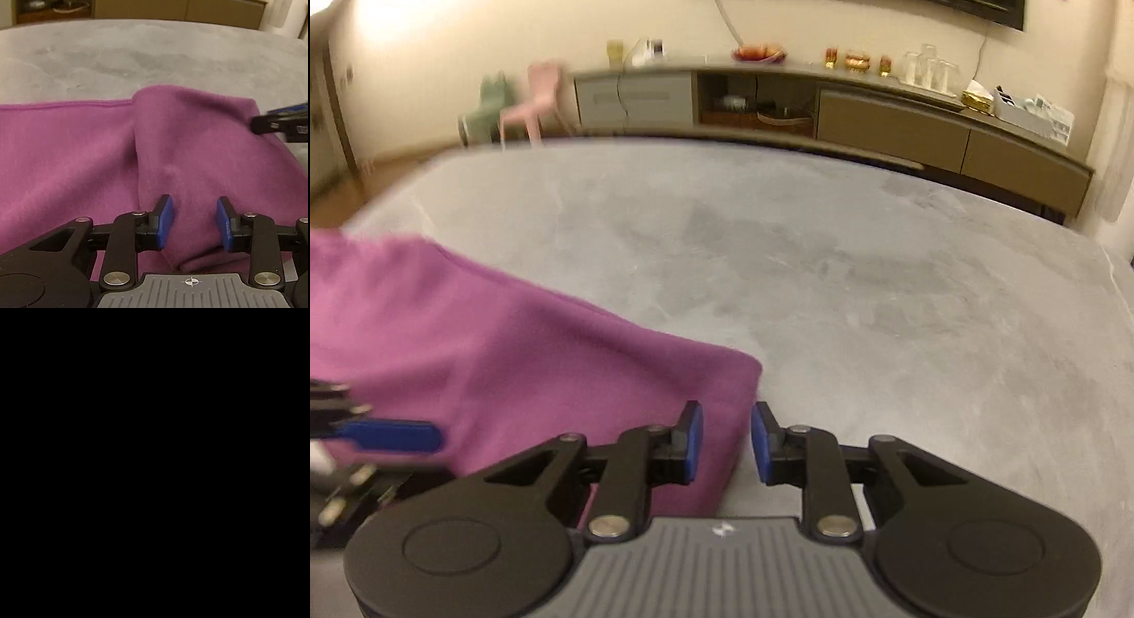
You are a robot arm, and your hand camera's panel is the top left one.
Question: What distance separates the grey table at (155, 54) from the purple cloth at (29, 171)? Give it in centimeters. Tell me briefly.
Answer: approx 28.7 centimeters

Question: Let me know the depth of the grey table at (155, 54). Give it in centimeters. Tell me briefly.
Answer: Somewhere near 39.2 centimeters.

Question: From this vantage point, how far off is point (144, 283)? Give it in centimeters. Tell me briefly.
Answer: About 6.4 centimeters from the camera.

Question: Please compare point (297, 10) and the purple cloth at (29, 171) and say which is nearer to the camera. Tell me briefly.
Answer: Should be the purple cloth at (29, 171).

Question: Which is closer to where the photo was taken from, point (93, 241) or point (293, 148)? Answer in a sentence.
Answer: That would be point (93, 241).

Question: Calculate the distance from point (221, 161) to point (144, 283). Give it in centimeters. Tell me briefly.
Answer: Close to 13.4 centimeters.

